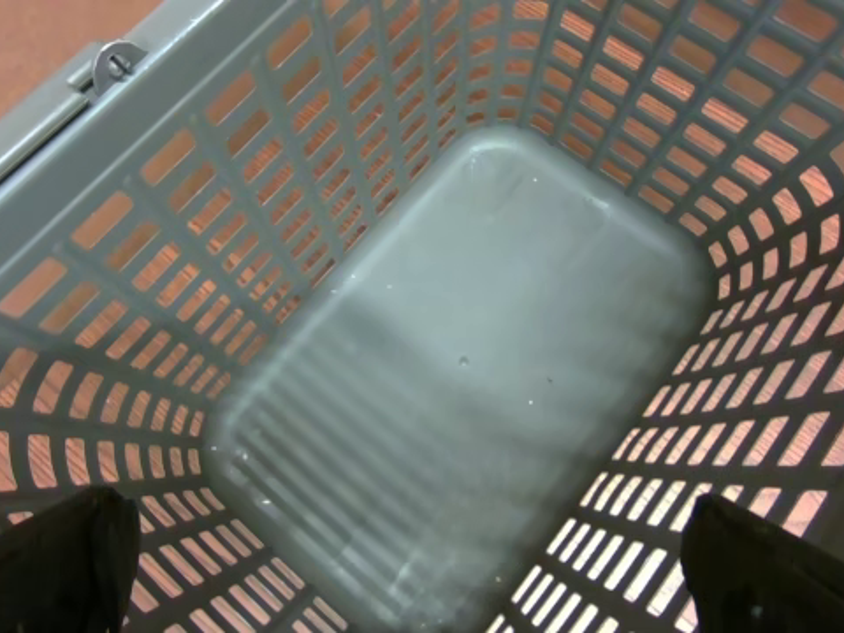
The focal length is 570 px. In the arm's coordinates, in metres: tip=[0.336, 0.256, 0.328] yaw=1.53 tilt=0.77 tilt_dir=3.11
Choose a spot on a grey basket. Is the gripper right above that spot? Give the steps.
Grey basket: at (392, 269)
Going straight down, the gripper lands at: (403, 505)
Error right in the image ≈ -0.008 m
Error up in the image ≈ 0.154 m
Image right, in the arm's axes = (cos(yaw), sin(yaw)) = (cos(1.53), sin(1.53)) = (0.041, 0.999)
Image up, in the arm's axes = (-sin(yaw), cos(yaw)) = (-0.999, 0.041)
Move = error right · image right + error up · image up = -0.008 · (0.041, 0.999) + 0.154 · (-0.999, 0.041) = (-0.154, -0.002) m
Goal = tip + move = (0.336, 0.256) + (-0.154, -0.002) = (0.182, 0.254) m
Length of the move = √((-0.154)² + (-0.002)²) = 0.154 m
Lined up (within 0.02 m)? 0.154 ≥ 0.02, so no
